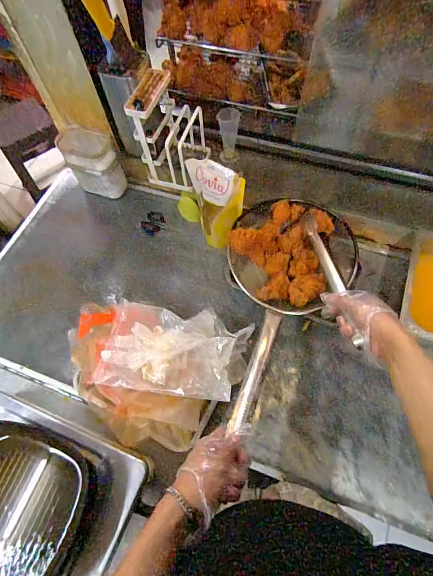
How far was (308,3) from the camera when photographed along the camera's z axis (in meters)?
0.834

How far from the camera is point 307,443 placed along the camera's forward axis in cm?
68.7

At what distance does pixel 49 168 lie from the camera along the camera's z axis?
6.762 feet

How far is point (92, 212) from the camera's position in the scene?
957 mm

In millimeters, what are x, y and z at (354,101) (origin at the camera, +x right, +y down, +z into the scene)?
(352, -476, 860)

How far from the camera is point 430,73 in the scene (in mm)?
761

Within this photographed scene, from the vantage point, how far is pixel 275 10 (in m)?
0.851

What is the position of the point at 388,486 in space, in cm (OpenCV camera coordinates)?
(32.8, 37.9, 64.3)

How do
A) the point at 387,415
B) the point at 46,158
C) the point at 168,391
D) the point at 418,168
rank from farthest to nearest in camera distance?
the point at 46,158 → the point at 418,168 → the point at 387,415 → the point at 168,391

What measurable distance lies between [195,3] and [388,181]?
2.214 ft

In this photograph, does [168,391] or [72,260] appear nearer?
[168,391]

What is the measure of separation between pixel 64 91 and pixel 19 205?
1.397 m

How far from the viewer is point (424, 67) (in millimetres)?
761

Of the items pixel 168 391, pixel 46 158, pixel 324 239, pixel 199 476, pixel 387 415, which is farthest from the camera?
pixel 46 158

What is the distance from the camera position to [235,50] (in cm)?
90.5

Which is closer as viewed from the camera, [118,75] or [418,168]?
[118,75]

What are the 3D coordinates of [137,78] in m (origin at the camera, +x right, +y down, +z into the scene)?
(-0.178, -0.473, 0.764)

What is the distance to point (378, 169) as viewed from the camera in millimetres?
903

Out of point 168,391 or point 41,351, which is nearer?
point 168,391

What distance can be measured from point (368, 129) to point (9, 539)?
1.117m

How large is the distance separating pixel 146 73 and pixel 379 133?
0.596 meters

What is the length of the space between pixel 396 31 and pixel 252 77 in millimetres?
352

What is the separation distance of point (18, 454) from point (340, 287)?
25.25 inches
